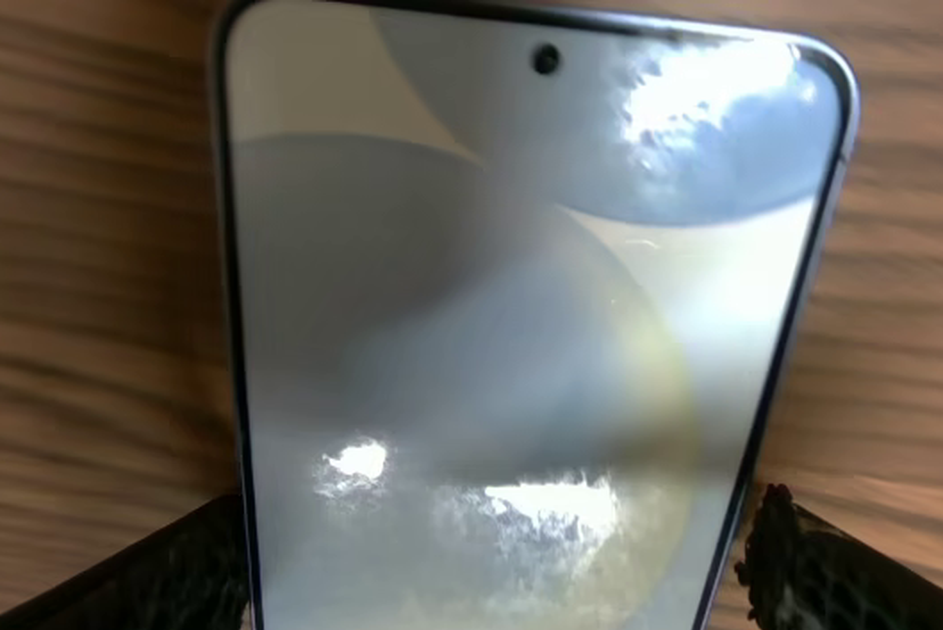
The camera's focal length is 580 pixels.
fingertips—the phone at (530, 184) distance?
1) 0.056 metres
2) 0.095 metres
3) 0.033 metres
1
